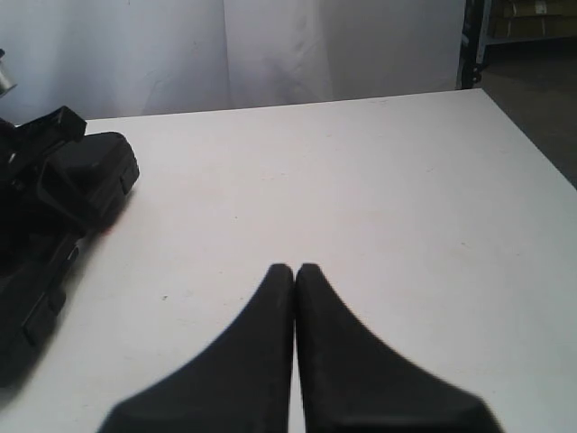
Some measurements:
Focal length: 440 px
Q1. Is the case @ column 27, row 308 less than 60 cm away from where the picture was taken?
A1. Yes

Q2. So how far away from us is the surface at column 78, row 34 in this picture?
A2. 75.2 cm

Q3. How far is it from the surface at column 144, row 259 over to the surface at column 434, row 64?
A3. 62.6 cm

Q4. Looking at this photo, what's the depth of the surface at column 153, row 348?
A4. 32.8 cm

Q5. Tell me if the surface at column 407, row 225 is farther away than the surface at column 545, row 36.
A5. No

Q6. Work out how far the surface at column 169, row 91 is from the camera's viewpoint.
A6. 79.2 cm

